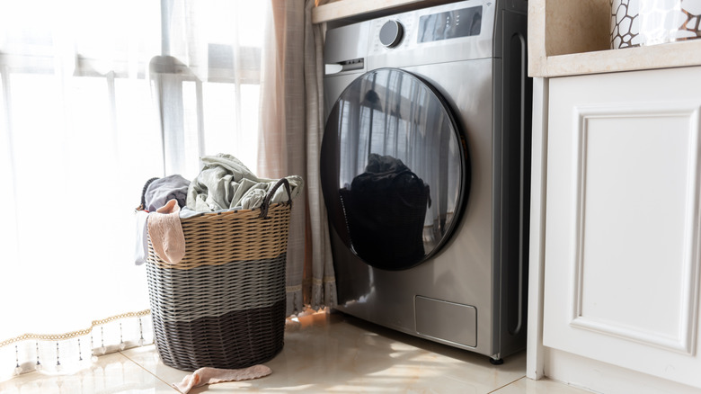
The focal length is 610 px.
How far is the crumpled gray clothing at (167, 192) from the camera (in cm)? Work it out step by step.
Edges: (140, 197), (188, 190)
Physical size ≈ 12.7 cm
Size in pixels = sqrt((188 - 140)^2 + (197 - 190)^2) = 49 px
Depth = focal length * physical size / size in pixels = 610 * 12.7 / 49 = 158.1 cm
